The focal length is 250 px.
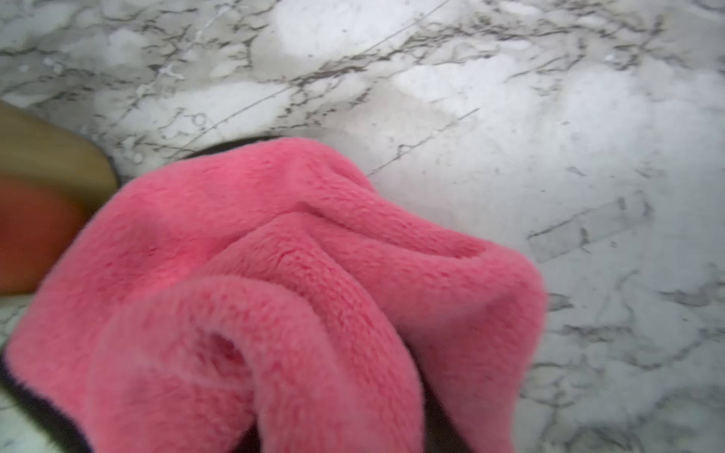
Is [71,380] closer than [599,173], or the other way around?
[71,380]

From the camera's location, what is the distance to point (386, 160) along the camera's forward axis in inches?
4.03

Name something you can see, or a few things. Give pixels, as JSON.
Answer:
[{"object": "bunched pink cloth", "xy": [274, 274]}]

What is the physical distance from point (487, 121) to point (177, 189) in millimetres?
120

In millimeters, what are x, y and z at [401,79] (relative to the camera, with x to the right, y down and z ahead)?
(20, -55, 107)

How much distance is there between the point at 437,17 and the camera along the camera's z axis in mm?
110

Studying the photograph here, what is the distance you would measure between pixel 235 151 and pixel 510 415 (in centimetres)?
12.0

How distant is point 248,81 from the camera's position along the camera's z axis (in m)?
0.109

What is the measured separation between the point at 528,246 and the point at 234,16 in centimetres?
15.3

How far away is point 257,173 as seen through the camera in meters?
0.087

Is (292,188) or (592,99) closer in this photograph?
(292,188)

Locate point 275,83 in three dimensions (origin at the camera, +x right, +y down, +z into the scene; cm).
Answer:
(-3.3, -5.4, 10.8)

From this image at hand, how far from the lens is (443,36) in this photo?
0.109m

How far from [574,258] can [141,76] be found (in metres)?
0.192

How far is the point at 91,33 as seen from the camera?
0.111 metres

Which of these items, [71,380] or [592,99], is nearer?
[71,380]

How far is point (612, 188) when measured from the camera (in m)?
0.102

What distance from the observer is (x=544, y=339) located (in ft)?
0.309
